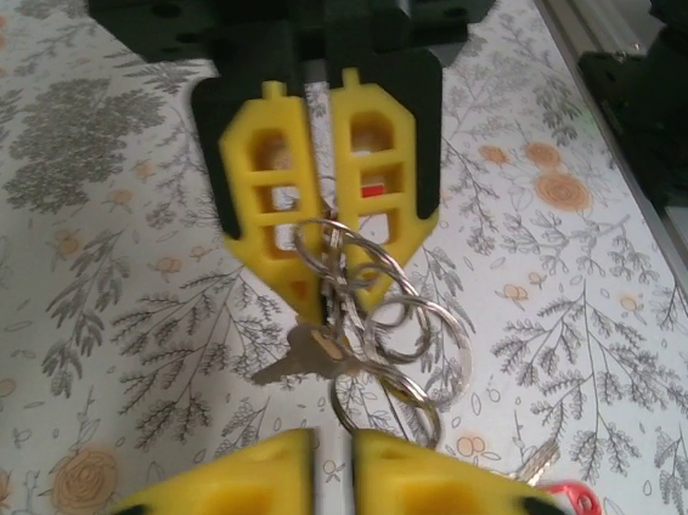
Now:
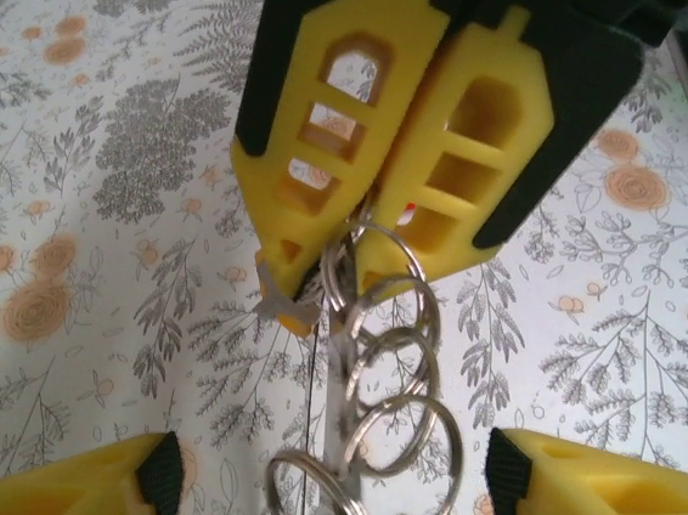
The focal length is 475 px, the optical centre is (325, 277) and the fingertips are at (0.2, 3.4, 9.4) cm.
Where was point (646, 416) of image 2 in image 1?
[595, 394]
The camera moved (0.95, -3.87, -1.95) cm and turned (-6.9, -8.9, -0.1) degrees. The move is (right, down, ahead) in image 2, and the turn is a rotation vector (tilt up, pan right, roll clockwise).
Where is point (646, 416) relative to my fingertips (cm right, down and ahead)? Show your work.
Match in image 1: (595, 394)
Lens distortion: small
Without the rotation = (595, 394) rotated by (6.9, 8.9, 0.1) degrees = (695, 345)
Shift in y = 345 − 416 = -71 px
Pixels from centre = 345 − 277 = 68 px
Depth = (focal length × move down − pixels from centre × move ahead) / shift = (475 × (-3.87) − 68 × (-1.95)) / (-71) = (-1838.25 − (-132.6)) / (-71) = -1705.65 / (-71) = 24.0 cm
Right of the camera ≈ 16.4 cm
Down from the camera ≈ 7.1 cm
Offset = (right, down, depth) − fingertips = (16.4, 7.1, 24.0) − (0.2, 3.4, 9.4) = (16.2, 3.7, 14.6) cm
Between the fingers? no
